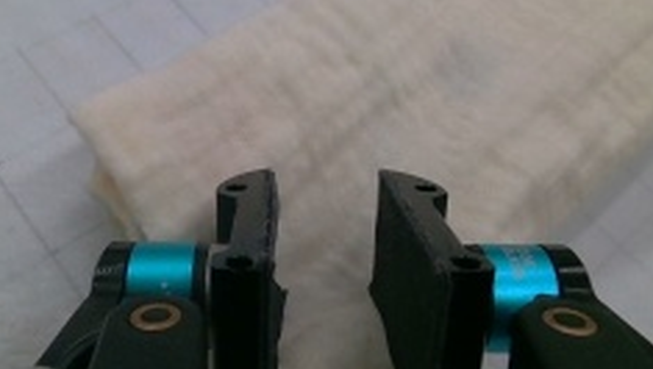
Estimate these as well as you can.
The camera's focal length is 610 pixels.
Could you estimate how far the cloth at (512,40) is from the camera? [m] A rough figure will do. approximately 0.16 m
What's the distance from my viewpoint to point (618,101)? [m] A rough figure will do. approximately 0.15 m
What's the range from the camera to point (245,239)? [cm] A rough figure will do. approximately 8 cm
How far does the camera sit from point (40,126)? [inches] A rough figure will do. approximately 5 in
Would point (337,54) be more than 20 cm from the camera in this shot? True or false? false
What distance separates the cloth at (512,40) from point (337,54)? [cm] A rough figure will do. approximately 5 cm
